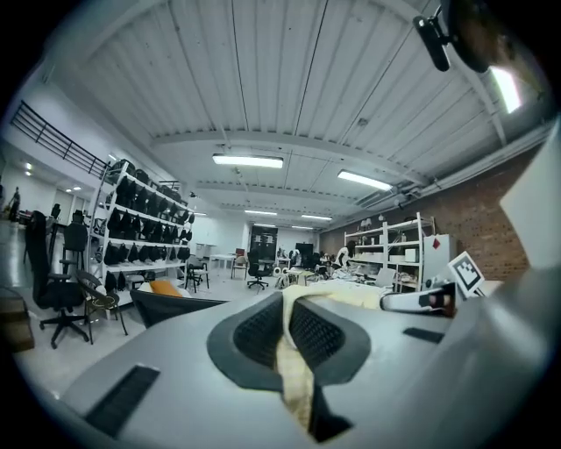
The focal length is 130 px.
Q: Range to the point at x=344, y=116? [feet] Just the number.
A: 4.5
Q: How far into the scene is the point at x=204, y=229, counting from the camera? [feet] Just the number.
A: 14.8
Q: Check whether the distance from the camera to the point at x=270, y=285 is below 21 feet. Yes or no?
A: yes
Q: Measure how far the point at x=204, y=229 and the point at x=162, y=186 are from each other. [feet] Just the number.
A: 8.9
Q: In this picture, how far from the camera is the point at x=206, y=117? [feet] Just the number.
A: 4.9
